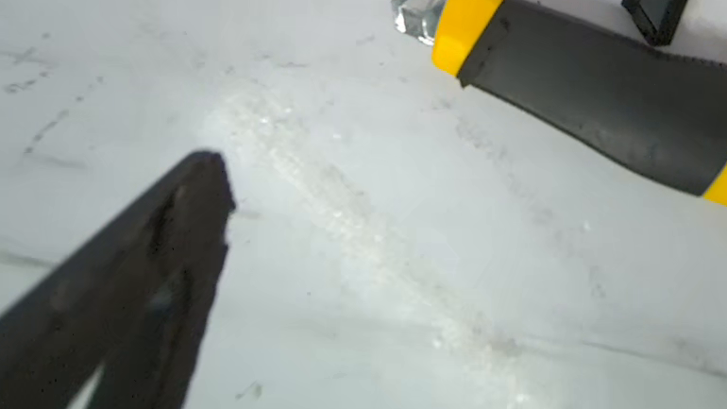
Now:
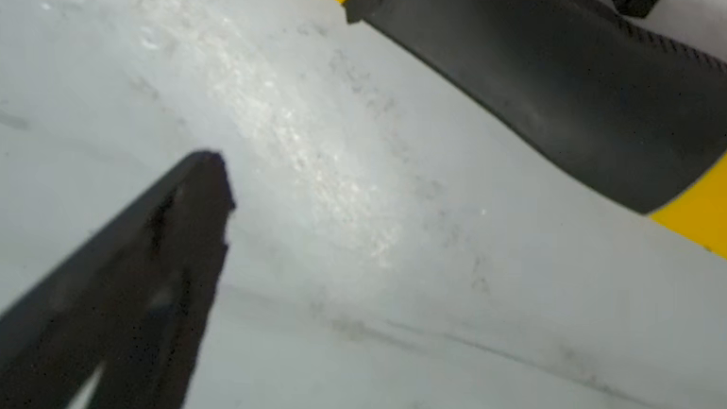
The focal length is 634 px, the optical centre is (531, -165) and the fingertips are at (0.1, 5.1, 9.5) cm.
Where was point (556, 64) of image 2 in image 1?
[609, 88]
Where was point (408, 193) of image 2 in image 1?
[528, 222]
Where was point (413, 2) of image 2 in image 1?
[502, 63]
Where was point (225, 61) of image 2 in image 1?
[384, 140]
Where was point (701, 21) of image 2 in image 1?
[716, 40]
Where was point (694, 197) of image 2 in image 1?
out of view
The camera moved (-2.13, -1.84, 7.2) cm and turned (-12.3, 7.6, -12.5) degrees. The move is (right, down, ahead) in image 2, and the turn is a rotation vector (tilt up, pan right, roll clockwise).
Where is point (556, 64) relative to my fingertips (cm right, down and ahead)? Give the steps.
Same point in image 1: (609, 88)
Lens distortion: small
With the camera's turn undone = (609, 88) rotated by (12.3, -7.6, 12.5) degrees = (484, -58)
Disparity in y = -58 - 64 = -122 px
Pixels from centre = -58 - (-165) = 107 px
Depth = (focal length * move down - pixels from centre * move ahead) / disparity = (634 * (-1.84) - 107 * 7.2) / (-122) = (-1166.56 - 770.4) / (-122) = -1936.96 / (-122) = 15.9 cm
Right of the camera ~ 0.6 cm
Down from the camera ~ 5.4 cm
Offset = (right, down, depth) - fingertips = (0.6, 5.4, 15.9) - (0.1, 5.1, 9.5) = (0.5, 0.3, 6.4) cm
Between the fingers? no
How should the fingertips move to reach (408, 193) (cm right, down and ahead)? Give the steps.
Same point in image 1: (528, 222)
Lens distortion: small
With the camera's turn undone = (528, 222) rotated by (12.3, -7.6, 12.5) degrees = (385, 43)
Disparity in y = 43 - 193 = -150 px
Pixels from centre = 43 - (-165) = 208 px
Depth = (focal length * move down - pixels from centre * move ahead) / disparity = (634 * (-1.84) - 208 * 7.2) / (-150) = (-1166.56 - 1497.6) / (-150) = -2664.16 / (-150) = 17.8 cm
Right of the camera ~ -3.5 cm
Down from the camera ~ 9.4 cm
Offset = (right, down, depth) - fingertips = (-3.5, 9.4, 17.8) - (0.1, 5.1, 9.5) = (-3.6, 4.3, 8.3) cm
Between the fingers? no
